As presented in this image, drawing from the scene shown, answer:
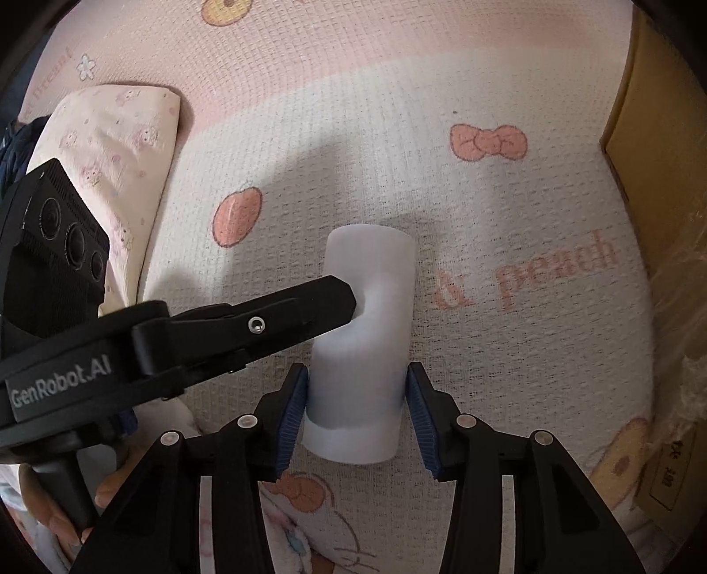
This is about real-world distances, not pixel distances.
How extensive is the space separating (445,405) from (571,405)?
0.270ft

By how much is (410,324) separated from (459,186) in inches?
3.47

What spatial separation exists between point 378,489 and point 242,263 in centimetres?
17.1

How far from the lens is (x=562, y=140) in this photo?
0.121 meters

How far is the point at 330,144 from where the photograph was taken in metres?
0.180

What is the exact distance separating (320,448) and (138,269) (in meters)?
0.292

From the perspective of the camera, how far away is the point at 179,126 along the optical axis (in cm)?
26.0

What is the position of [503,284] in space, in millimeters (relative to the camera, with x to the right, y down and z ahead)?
(76, -6, 124)

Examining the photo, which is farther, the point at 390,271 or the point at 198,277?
the point at 198,277

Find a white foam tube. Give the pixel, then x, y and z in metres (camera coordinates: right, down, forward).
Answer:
(364, 348), at (0.004, 0.020, 0.106)

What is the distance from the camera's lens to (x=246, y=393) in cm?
16.1

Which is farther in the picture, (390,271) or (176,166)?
(176,166)

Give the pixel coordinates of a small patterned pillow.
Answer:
(115,146)

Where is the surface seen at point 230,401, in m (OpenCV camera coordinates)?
(-0.086, 0.072, 0.165)

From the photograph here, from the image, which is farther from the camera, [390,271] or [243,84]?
[243,84]

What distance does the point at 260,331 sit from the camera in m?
0.083

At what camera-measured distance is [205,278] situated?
7.68 inches

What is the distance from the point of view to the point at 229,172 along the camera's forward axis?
0.705 ft

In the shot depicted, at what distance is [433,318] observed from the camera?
13.4cm

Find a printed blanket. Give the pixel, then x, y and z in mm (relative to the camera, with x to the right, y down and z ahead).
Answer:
(442, 88), at (68, -163, 159)
